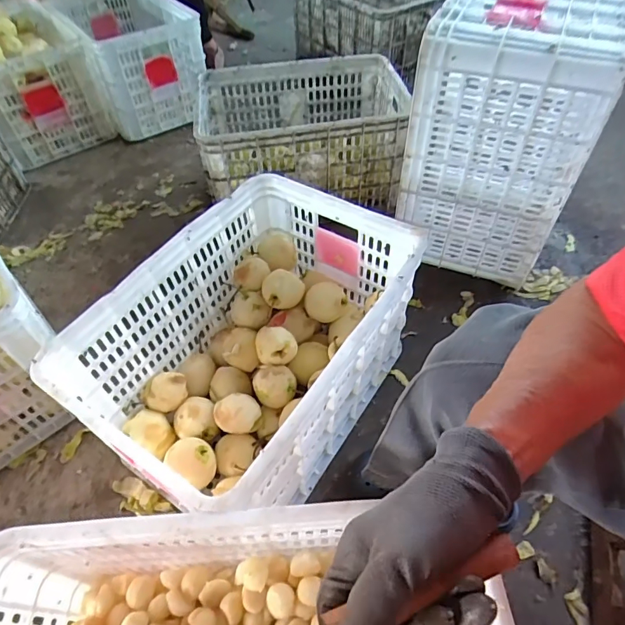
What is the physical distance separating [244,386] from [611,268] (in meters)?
0.621

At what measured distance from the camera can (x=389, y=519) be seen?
25.5cm

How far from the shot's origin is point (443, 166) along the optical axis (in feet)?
2.850

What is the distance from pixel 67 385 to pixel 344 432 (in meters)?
0.467

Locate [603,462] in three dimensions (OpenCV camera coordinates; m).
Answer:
(0.250, 0.129, 0.386)

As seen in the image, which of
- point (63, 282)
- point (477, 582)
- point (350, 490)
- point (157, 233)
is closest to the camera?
point (477, 582)

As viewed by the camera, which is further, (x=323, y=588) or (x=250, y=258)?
(x=250, y=258)

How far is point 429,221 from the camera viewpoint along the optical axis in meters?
0.972

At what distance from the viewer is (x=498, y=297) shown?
1.035m

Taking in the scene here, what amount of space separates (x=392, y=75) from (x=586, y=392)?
1.138 m

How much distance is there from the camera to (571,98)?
68.8 cm

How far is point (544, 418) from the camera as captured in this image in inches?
11.92

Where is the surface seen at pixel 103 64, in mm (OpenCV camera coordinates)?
(-642, -760, 1367)

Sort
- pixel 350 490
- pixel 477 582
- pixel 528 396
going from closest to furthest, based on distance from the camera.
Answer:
pixel 477 582
pixel 528 396
pixel 350 490

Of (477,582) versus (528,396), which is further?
(528,396)

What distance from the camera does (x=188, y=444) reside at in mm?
746

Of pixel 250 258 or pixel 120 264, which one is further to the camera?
pixel 120 264

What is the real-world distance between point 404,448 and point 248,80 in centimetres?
113.4

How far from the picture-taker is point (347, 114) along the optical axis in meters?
1.372

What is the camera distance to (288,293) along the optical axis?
32.04 inches

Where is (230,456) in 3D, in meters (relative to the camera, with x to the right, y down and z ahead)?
(-0.136, 0.238, 0.742)

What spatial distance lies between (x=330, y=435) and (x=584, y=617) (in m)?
0.443

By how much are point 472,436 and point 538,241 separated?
0.752 metres
